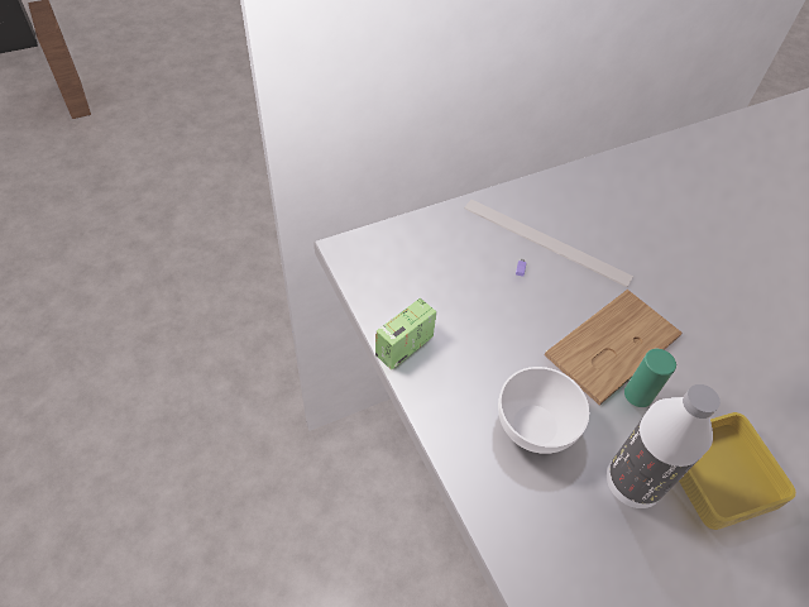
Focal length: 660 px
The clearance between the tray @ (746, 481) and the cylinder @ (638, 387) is 4.8 cm.
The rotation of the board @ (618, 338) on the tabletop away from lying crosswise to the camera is 40°.
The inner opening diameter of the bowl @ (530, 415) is 10.1 cm.
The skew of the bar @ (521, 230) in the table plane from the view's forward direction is 61°.
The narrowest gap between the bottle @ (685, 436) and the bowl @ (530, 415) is 4.4 cm.
